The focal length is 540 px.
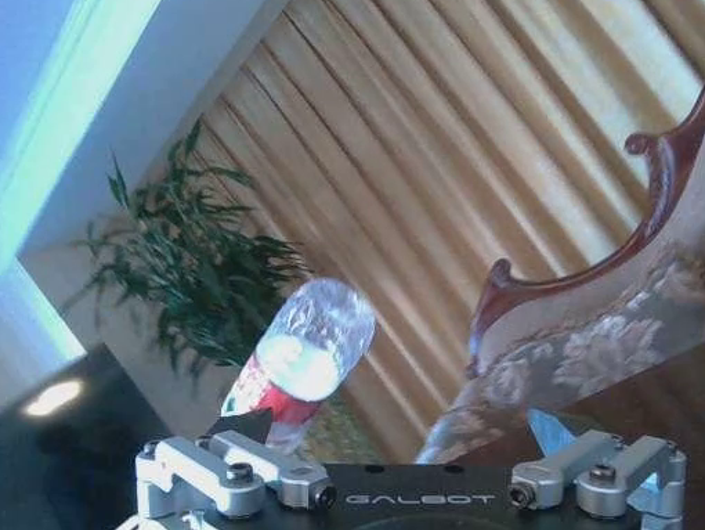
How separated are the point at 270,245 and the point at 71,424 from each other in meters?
1.15

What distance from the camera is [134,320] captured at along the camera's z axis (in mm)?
2903

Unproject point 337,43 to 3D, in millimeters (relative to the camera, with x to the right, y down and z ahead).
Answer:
(-62, -979, 2446)

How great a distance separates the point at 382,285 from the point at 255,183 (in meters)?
0.86

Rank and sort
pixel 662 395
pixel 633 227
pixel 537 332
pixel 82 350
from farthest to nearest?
pixel 82 350 → pixel 633 227 → pixel 537 332 → pixel 662 395

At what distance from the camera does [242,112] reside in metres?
2.78

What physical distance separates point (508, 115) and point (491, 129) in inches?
3.34

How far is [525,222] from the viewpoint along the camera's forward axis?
2.26m

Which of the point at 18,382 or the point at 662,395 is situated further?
the point at 18,382

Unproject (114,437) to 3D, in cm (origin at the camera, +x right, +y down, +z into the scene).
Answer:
(-102.9, 74.9, 233.4)

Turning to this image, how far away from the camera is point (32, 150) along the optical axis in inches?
93.19

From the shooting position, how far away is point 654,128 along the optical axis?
1.93 metres

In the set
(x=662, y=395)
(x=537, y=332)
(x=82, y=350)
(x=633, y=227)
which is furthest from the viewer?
(x=82, y=350)

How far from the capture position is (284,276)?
8.229ft

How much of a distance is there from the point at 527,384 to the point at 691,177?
738mm

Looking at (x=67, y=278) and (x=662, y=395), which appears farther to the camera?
(x=67, y=278)

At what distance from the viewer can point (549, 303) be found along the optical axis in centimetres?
172.7

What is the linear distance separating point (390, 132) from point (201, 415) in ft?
5.69

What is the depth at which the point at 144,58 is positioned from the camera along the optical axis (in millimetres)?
2065

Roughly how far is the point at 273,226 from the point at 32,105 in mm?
1162

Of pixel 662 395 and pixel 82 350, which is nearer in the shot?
pixel 662 395

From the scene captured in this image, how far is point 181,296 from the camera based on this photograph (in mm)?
2164

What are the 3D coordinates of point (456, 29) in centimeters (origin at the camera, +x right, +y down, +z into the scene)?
(41.9, -93.9, 218.6)
